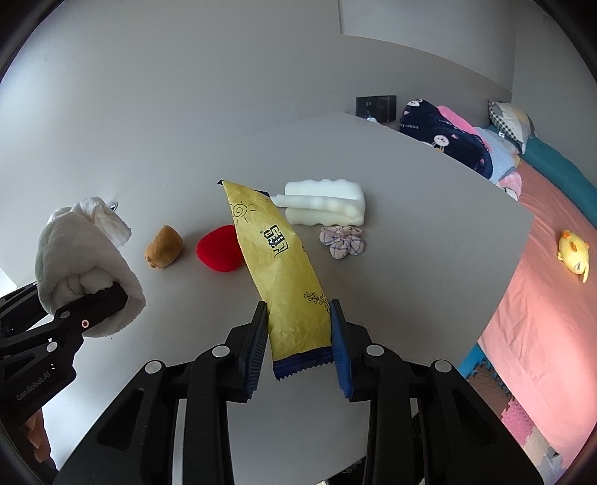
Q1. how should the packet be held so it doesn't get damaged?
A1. gently, without squeezing too hard

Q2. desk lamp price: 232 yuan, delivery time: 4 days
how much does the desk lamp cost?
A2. 232 yuan

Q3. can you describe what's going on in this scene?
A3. a black gripper is holding a long wrapped packet over a table with a few small things on it, while another gripper on the left holds a white cloth. off to the right there's a bed with some bedding and a soft toy on it.

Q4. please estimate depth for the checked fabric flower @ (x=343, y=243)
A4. About 0.196 m.

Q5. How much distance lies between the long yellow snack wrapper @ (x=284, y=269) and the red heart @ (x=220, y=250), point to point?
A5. About 0.094 m.

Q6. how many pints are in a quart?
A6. there are 2 pints in a quart.

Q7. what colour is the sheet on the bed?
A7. the bed sheet is pink.

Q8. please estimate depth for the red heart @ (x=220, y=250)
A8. About 0.191 m.

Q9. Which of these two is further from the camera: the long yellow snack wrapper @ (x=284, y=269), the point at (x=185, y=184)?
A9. The point at (x=185, y=184).

